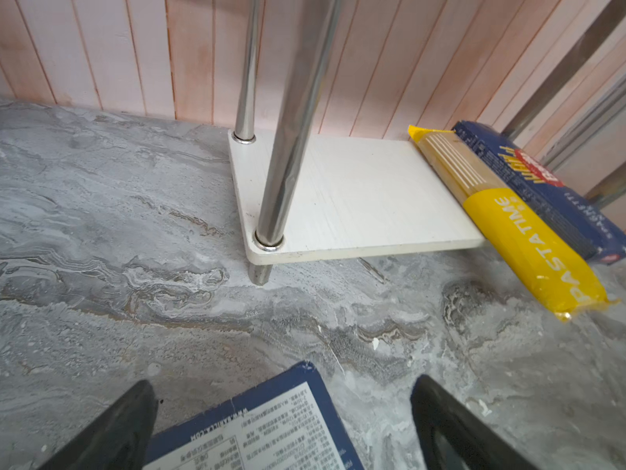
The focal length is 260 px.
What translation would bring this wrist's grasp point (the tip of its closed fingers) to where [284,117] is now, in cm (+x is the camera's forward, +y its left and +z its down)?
(7.3, 0.7, -12.2)

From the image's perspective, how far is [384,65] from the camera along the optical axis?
50.1 centimetres

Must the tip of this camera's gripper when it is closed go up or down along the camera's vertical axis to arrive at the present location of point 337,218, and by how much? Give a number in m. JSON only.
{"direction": "up", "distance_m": 0.070}

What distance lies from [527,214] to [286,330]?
31.5 cm

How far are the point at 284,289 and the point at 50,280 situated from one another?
22.7 cm

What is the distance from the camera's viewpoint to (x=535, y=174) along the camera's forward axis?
16.37 inches

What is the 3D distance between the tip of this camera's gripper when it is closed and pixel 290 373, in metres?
0.085

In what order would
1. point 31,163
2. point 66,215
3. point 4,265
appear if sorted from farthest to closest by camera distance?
point 31,163 > point 66,215 > point 4,265

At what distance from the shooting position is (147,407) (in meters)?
0.079

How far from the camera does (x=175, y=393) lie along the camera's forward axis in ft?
0.659

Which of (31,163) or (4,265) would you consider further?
(31,163)

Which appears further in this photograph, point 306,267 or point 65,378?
point 306,267

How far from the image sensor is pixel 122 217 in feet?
0.932

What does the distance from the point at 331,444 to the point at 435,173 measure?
1.237 ft

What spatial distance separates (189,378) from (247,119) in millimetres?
266

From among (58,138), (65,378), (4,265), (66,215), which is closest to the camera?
(65,378)

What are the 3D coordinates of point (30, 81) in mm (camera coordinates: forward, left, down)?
(370, 443, -226)

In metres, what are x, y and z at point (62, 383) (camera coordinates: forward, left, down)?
(0.180, 0.194, 0.108)

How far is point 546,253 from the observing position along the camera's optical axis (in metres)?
0.314

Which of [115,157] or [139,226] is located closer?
[139,226]

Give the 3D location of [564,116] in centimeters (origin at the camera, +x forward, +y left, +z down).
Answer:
(68.6, -57.2, -25.5)

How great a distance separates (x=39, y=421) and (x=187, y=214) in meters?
0.217

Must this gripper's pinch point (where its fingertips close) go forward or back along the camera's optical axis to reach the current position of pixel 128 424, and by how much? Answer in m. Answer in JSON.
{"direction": "back", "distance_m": 0.023}

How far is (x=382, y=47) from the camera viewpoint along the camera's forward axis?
48.0cm

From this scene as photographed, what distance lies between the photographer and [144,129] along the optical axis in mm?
390

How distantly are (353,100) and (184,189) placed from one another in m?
0.367

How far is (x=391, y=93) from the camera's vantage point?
0.541m
